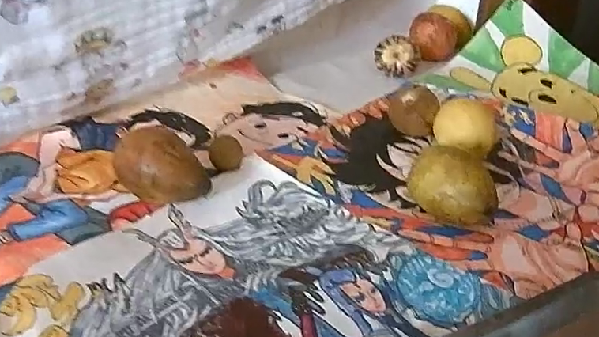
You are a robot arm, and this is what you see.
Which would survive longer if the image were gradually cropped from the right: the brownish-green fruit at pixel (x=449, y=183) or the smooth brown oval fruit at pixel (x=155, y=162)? The smooth brown oval fruit
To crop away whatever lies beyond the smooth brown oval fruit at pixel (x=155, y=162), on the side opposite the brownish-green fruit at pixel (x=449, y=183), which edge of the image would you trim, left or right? Left
